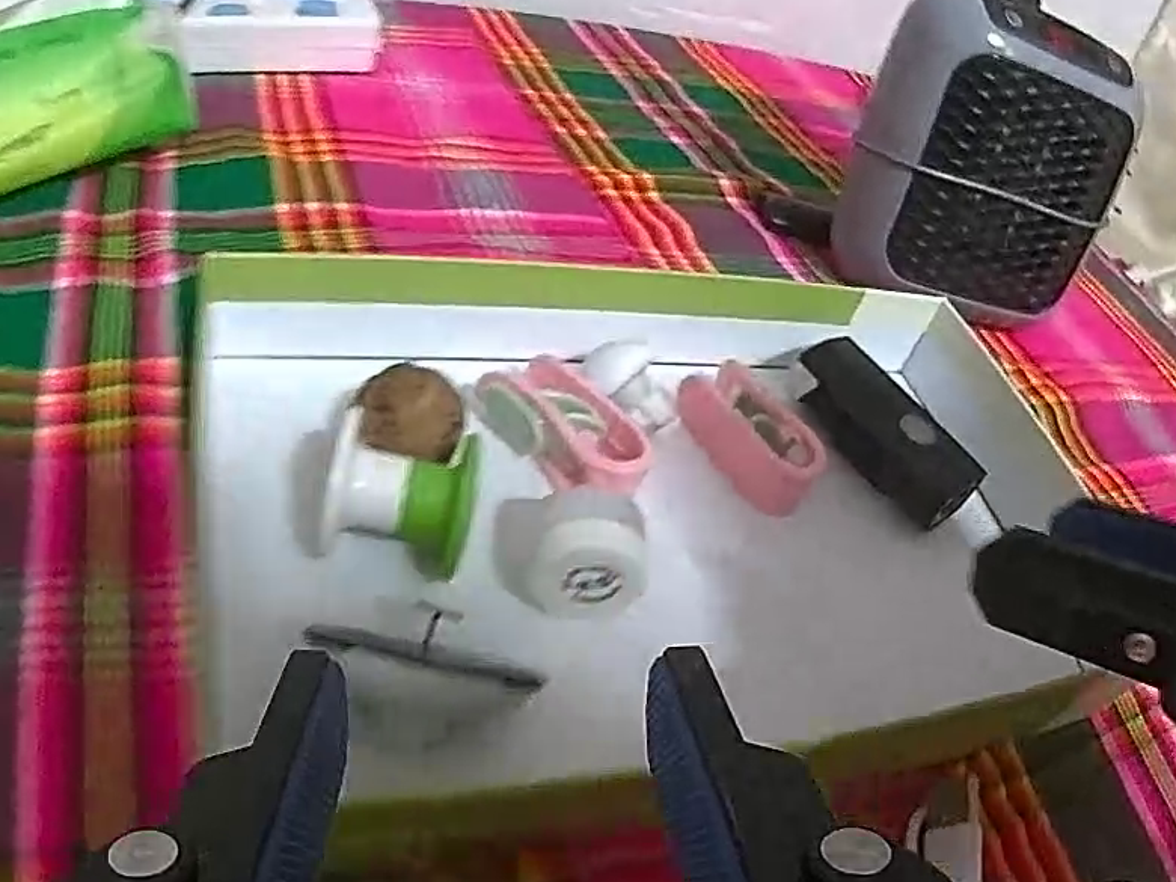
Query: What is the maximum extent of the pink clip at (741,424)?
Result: Maybe 43 mm.
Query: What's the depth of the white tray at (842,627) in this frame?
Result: Around 226 mm.
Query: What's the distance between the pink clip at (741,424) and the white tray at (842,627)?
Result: I get 62 mm.
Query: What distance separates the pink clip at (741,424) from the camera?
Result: The depth is 248 mm.
